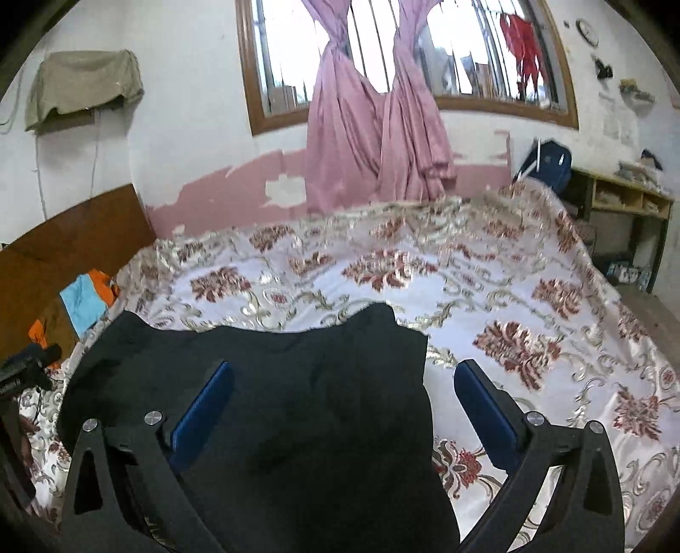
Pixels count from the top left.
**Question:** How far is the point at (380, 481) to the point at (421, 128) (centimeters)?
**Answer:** ~118.5 cm

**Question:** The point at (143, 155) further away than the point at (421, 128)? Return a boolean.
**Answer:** true

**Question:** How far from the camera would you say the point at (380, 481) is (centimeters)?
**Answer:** ~14.2 cm

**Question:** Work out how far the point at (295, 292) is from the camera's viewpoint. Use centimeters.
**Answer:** ~63.3 cm

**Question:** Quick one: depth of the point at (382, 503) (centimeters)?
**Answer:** ~12.7 cm

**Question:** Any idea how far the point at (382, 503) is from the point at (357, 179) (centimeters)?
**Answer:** ~116.3 cm

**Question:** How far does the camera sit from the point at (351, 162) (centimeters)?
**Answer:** ~106.0 cm

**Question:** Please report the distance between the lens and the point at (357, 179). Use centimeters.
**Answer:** ~110.5 cm

